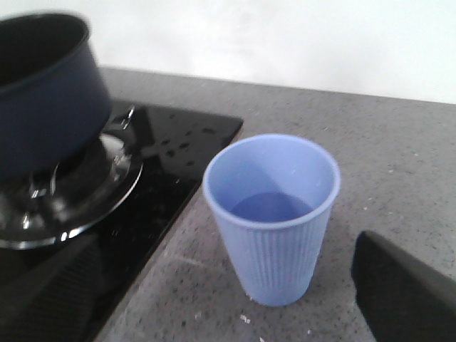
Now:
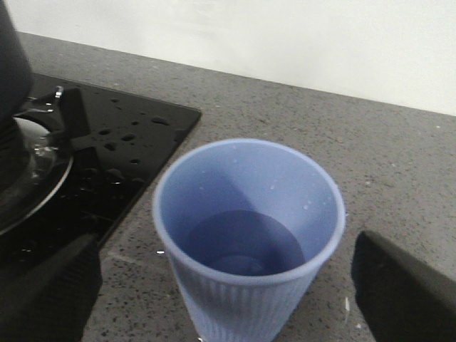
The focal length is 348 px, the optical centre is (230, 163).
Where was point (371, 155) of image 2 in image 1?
[395, 147]
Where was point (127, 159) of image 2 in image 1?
[184, 161]
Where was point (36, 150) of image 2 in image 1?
[115, 159]
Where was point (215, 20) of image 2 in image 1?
[251, 41]
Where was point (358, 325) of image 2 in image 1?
hidden
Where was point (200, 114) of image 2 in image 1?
[242, 122]
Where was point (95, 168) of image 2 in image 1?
[160, 170]
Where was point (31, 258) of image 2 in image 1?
[119, 237]
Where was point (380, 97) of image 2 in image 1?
[407, 94]
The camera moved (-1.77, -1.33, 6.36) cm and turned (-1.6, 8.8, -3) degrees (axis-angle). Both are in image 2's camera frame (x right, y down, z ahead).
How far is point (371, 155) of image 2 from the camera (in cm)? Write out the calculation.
Same point in image 1: (395, 147)
Lens distortion: small
Corrected for the turn = (395, 147) rotated by (1.6, -8.8, 3) degrees = (335, 145)
Disparity in x = 335 - 371 = -36 px
Pixels from centre = 335 - 230 = 105 px
Depth = (focal length * move right - pixels from centre * move ahead) / disparity = (348 * (-1.77) - 105 * 6.36) / (-36) = (-615.96 - 667.8) / (-36) = -1283.76 / (-36) = 35.7 cm
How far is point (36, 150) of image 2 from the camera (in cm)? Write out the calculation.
Same point in image 1: (115, 159)
Lens distortion: small
Corrected for the turn = (115, 159) rotated by (1.6, -8.8, 3) degrees = (53, 141)
Disparity in x = 53 - 36 = 17 px
Pixels from centre = 53 - 230 = -177 px
Depth = (focal length * move right - pixels from centre * move ahead) / disparity = (348 * (-1.77) - (-177) * 6.36) / 17 = (-615.96 - (-1125.72)) / 17 = 509.76 / 17 = 30.0 cm
